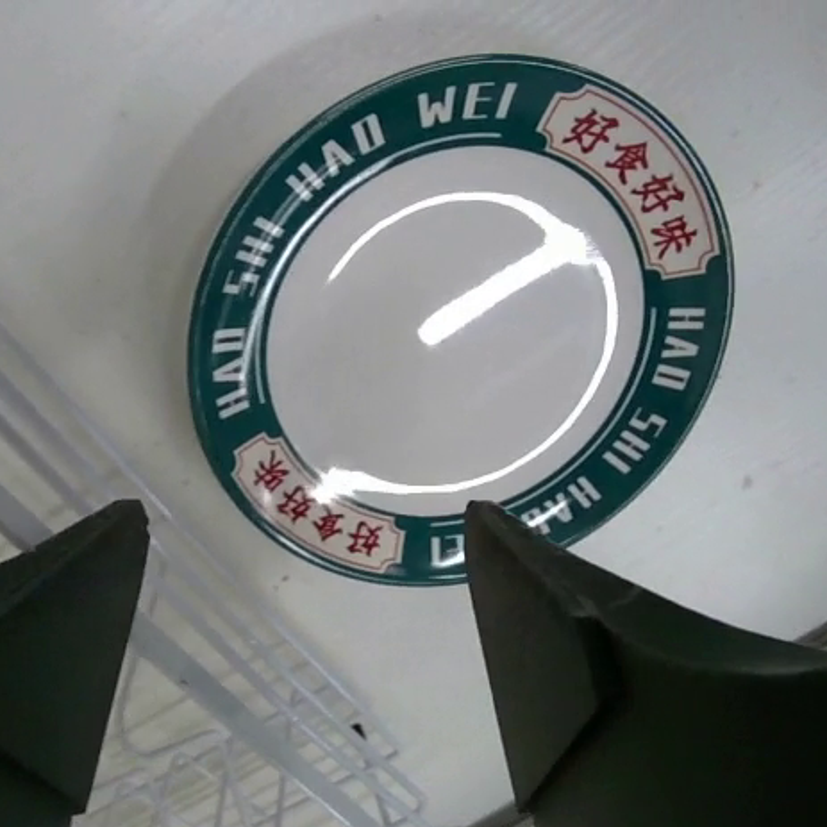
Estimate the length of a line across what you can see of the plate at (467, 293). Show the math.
Real size ≈ 17.6 cm
Edge pixels: (193, 410), (726, 224)
Apparent size = √((726 - 193)² + (410 - 224)²) = 565 px
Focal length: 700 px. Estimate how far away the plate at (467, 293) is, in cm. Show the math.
Depth = focal length × real size / apparent size = 700 × 17.6 / 565 = 21.8 cm
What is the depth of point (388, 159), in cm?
19.9
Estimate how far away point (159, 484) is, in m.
0.26
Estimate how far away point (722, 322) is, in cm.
23.2
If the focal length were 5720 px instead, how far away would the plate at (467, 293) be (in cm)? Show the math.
Depth = focal length × real size / apparent size = 5720 × 17.6 / 565 = 178.2 cm
